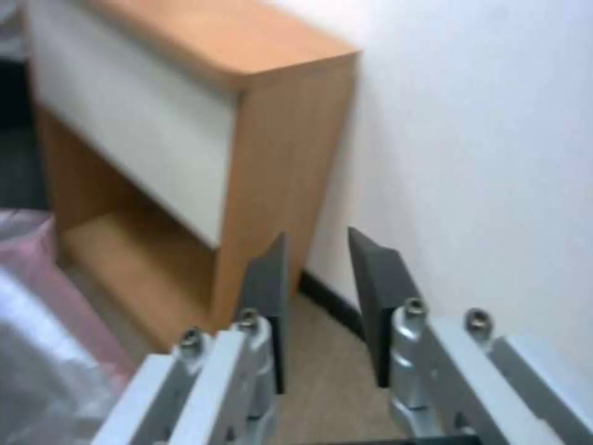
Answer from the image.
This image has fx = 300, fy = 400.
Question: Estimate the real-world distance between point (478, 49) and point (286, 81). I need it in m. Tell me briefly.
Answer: 0.309m

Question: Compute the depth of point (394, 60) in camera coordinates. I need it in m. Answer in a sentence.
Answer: I'd say 0.502m.

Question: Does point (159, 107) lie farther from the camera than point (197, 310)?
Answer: No

